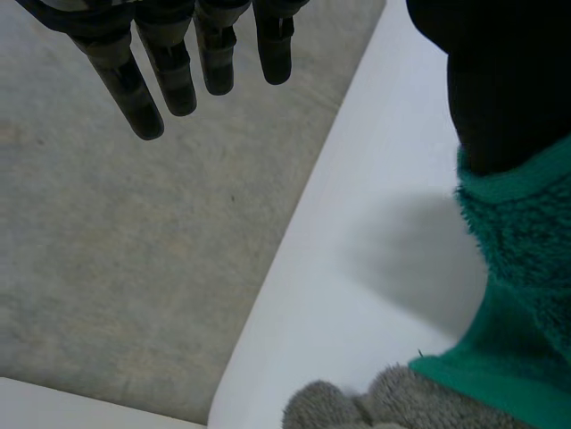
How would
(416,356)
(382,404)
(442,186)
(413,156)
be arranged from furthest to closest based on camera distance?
1. (413,156)
2. (442,186)
3. (416,356)
4. (382,404)

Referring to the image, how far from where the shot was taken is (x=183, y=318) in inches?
21.70

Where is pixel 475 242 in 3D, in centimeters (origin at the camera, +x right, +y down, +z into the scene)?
(11.0, 1.5, 20.3)

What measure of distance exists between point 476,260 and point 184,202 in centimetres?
43.0

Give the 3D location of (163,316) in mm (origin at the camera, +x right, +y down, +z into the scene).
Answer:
(-191, 154, 543)

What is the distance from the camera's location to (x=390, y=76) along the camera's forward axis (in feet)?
1.402

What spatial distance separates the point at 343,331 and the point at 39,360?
0.470m

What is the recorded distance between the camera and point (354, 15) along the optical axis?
1.884 ft

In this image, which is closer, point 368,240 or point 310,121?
point 368,240

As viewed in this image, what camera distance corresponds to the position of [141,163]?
51.3 centimetres

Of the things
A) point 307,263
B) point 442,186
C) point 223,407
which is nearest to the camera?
point 442,186

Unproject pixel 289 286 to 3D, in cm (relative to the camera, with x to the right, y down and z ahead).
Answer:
(0.4, 9.1, 46.2)

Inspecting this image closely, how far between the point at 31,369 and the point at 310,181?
0.497m

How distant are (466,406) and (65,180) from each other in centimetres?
53.4

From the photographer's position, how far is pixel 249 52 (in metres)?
0.537

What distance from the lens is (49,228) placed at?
1.608 feet

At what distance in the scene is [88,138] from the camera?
0.491 metres

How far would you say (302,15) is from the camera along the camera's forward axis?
553 mm

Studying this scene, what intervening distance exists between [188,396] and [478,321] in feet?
1.716

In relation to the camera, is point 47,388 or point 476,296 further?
point 47,388

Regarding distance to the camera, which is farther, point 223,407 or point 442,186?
point 223,407

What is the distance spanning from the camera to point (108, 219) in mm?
509

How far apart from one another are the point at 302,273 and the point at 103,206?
1.003 ft
